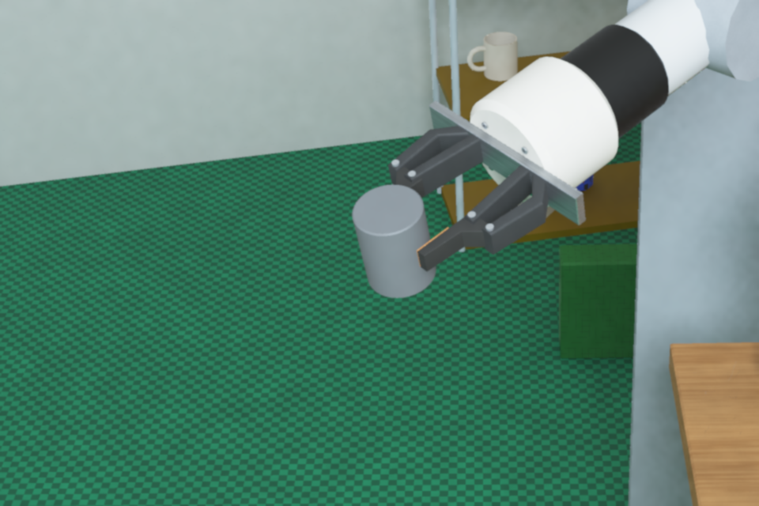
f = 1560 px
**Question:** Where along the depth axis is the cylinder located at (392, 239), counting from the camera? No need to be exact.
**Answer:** Close to 0.9 meters.

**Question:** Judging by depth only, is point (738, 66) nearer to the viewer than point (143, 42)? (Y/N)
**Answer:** Y

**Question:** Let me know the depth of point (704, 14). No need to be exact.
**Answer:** Estimated at 1.0 meters.

